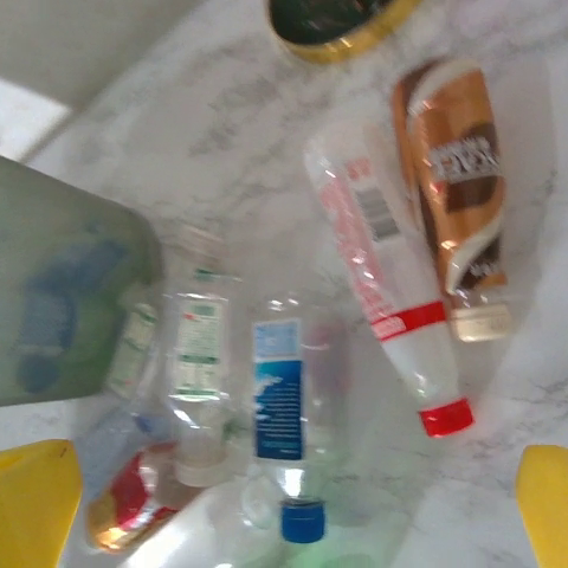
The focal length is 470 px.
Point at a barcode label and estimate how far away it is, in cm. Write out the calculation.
Location: (375, 212)
Edges: (366, 188), (387, 236)
Size in pixels = sqrt((387 - 366)^2 + (236 - 188)^2) = 52 px
Actual size ≈ 3.3 cm
Depth = focal length * actual size / size in pixels = 470 * 3.3 / 52 = 29.8 cm
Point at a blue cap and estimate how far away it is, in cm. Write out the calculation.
Location: (302, 517)
Edges: (282, 521), (324, 521)
Size in pixels = 324 - 282 = 42 px
Actual size ≈ 2.8 cm
Depth = focal length * actual size / size in pixels = 470 * 2.8 / 42 = 31.3 cm
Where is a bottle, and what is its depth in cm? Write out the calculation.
Location: (299, 336)
Edges: (299, 296), (299, 543)
Size in pixels = 543 - 296 = 247 px
Actual size ≈ 16.4 cm
Depth = focal length * actual size / size in pixels = 470 * 16.4 / 247 = 31.2 cm
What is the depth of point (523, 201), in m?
0.29
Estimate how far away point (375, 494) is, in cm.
31.1
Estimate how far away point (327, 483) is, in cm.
32.3
